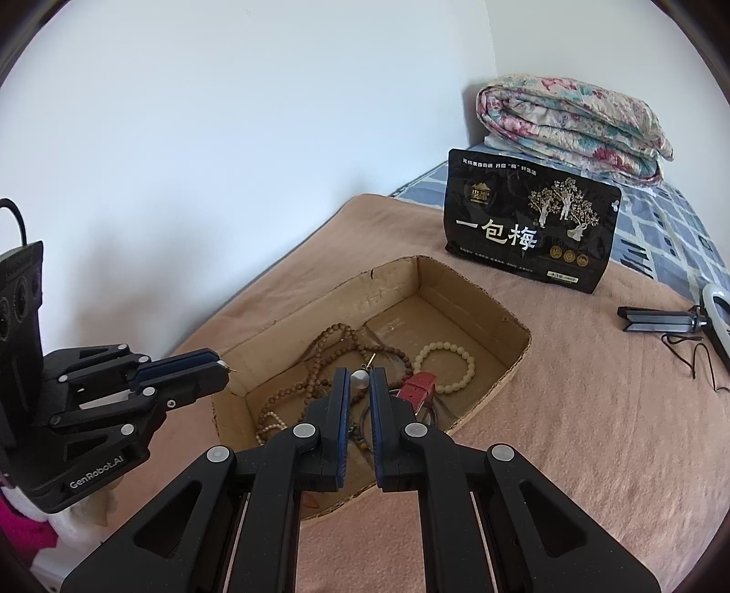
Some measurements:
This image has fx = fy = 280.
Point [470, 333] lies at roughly 28 cm from the camera.
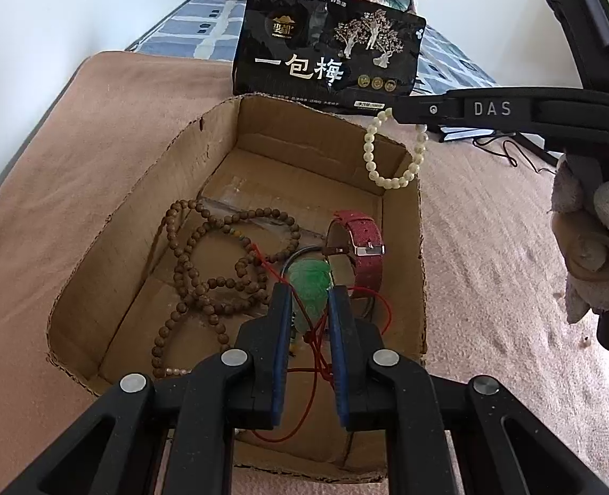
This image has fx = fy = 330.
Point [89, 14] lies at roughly 31 cm from the camera.
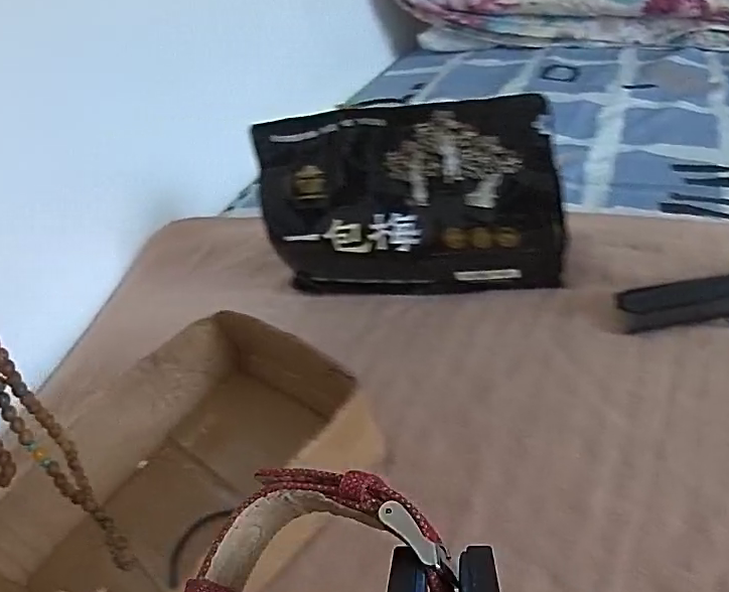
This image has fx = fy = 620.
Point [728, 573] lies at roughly 25 cm from the camera.
